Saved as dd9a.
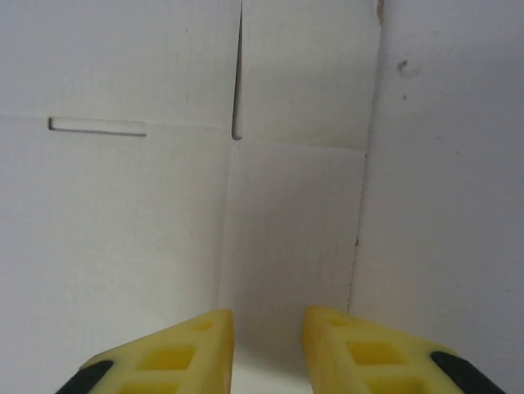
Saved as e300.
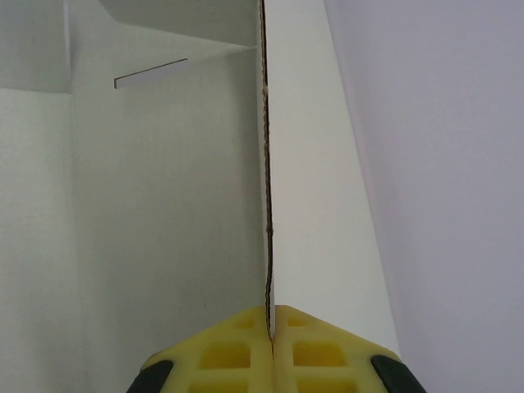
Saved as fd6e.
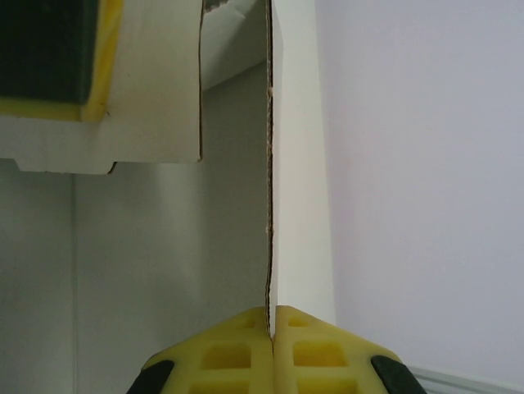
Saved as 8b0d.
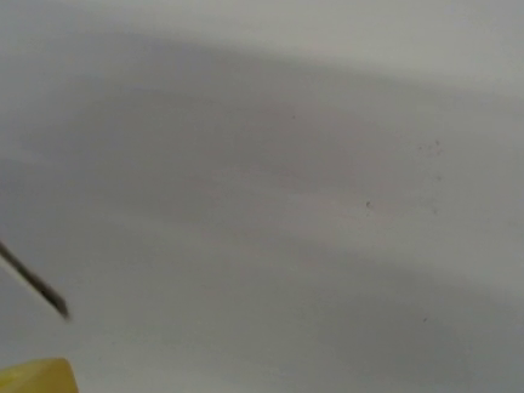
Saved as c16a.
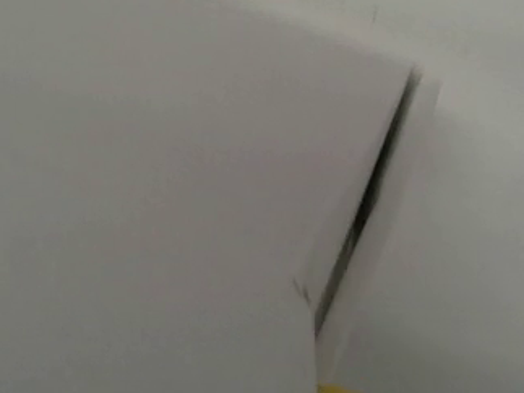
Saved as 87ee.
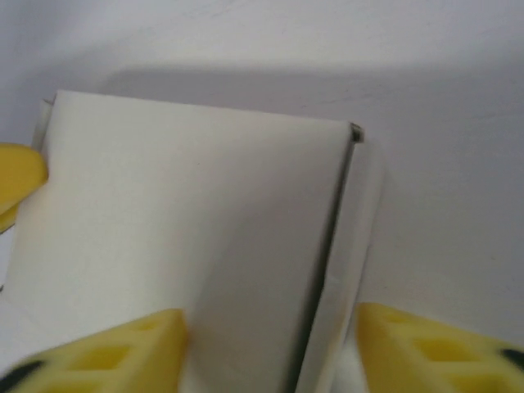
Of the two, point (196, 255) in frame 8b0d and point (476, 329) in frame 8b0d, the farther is point (196, 255) in frame 8b0d.
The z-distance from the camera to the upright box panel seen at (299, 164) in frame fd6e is 42.1 cm.
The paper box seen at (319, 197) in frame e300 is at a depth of 37.5 cm.
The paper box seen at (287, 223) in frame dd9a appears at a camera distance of 8.7 cm.
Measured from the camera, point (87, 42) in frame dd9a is 9.9 cm away.
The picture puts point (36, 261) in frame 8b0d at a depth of 32.1 cm.
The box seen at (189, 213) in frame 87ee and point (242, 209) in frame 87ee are 1.9 cm apart.
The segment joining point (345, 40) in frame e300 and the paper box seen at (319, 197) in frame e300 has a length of 26.2 cm.
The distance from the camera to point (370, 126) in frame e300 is 48.9 cm.
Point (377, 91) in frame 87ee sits 11.5 cm from the camera.
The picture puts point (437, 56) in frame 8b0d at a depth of 37.6 cm.
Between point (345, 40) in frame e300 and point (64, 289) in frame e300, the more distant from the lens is point (345, 40) in frame e300.
